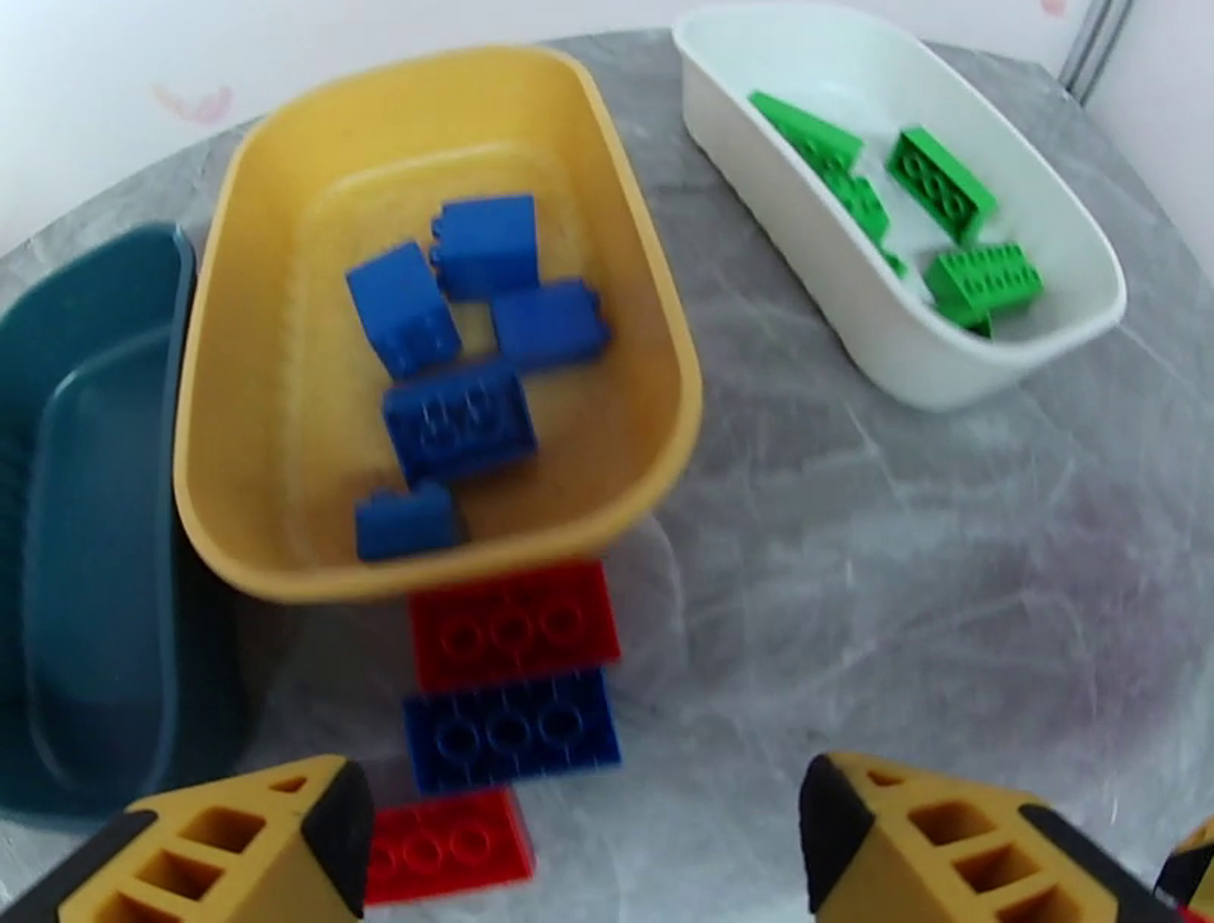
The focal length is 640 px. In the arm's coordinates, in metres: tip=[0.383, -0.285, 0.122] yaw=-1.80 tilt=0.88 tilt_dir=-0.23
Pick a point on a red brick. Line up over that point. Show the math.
Red brick: at (513, 623)
Spot straight below the gripper: (597, 761)
Gap right in the picture ≈ -0.027 m
Gap up in the picture ≈ 0.044 m
Picture right, in the arm's axes = (cos(yaw), sin(yaw)) = (cos(-1.80), sin(-1.80)) = (-0.227, -0.974)
Picture up, in the arm's axes = (-sin(yaw), cos(yaw)) = (0.974, -0.227)
Move = gap right × picture right + gap up × picture up = -0.027 × (-0.227, -0.974) + 0.044 × (0.974, -0.227) = (0.049, 0.016) m
New position = tip + move = (0.383, -0.285) + (0.049, 0.016) = (0.432, -0.269) m
Length of the move = √(0.049² + 0.016²) = 0.052 m
Already lined up (within 0.02 m)? 0.052 ≥ 0.02, so no
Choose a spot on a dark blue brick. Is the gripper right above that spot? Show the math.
Dark blue brick: at (513, 732)
Spot straight below the gripper: (597, 761)
Gap right in the picture ≈ -0.026 m
Gap up in the picture ≈ 0.009 m
Picture right, in the arm's axes = (cos(yaw), sin(yaw)) = (cos(-1.80), sin(-1.80)) = (-0.227, -0.974)
Picture up, in the arm's axes = (-sin(yaw), cos(yaw)) = (0.974, -0.227)
Move = gap right × picture right + gap up × picture up = -0.026 × (-0.227, -0.974) + 0.009 × (0.974, -0.227) = (0.015, 0.023) m
New position = tip + move = (0.383, -0.285) + (0.015, 0.023) = (0.398, -0.262) m
Length of the move = √(0.015² + 0.023²) = 0.027 m
Lined up (within 0.02 m)? 0.027 ≥ 0.02, so no
